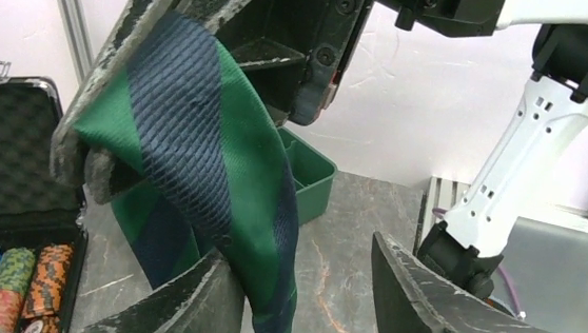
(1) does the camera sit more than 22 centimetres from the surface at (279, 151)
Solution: no
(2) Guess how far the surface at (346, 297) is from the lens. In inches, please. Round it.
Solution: Approximately 24 inches.
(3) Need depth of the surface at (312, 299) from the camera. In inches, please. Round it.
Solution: Its depth is about 24 inches.
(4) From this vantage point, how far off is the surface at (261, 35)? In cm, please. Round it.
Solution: 15 centimetres, roughly.
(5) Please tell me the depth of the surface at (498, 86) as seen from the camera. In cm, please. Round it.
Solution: Roughly 72 centimetres.
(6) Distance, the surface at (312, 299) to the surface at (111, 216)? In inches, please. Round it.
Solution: I'd say 14 inches.
